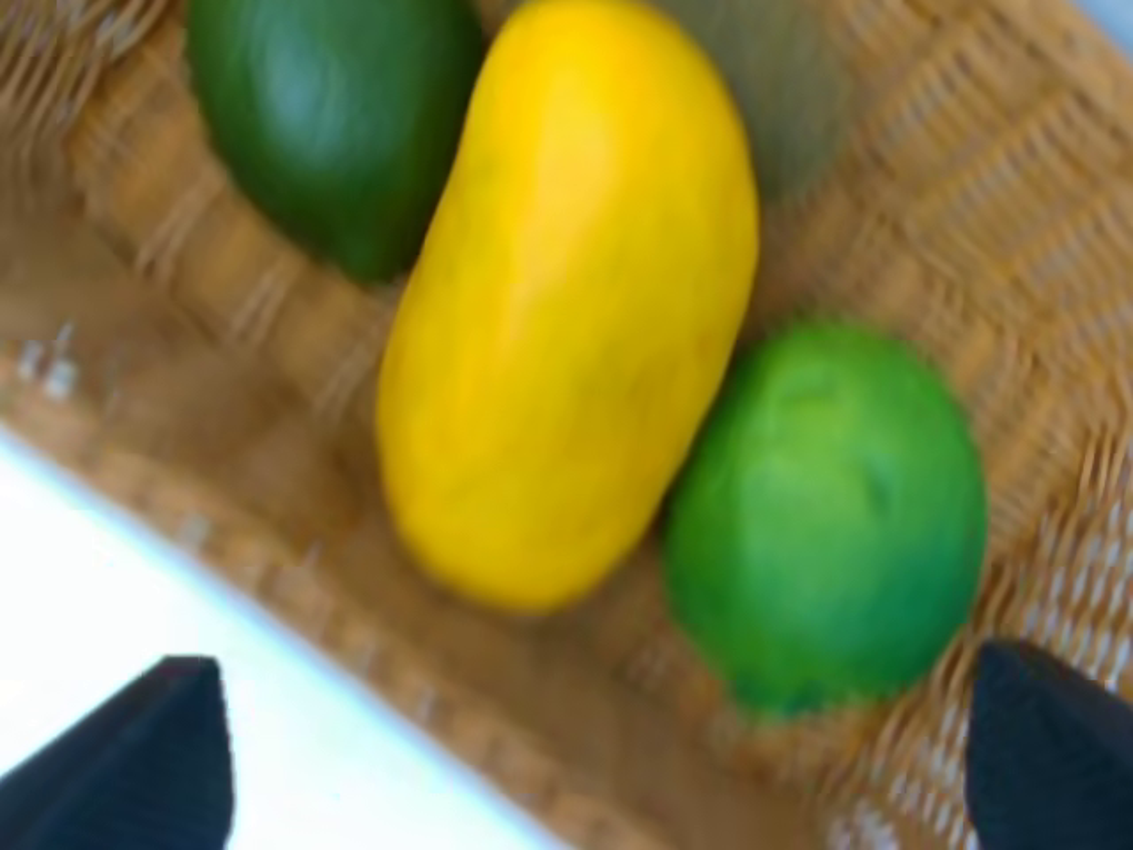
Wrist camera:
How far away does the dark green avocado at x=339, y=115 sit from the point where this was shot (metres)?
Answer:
around 0.194 metres
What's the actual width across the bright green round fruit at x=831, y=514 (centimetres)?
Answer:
around 6.3 centimetres
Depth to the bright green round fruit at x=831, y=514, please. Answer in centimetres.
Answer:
around 20.4 centimetres
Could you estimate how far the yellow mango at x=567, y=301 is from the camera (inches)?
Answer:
around 7.3 inches
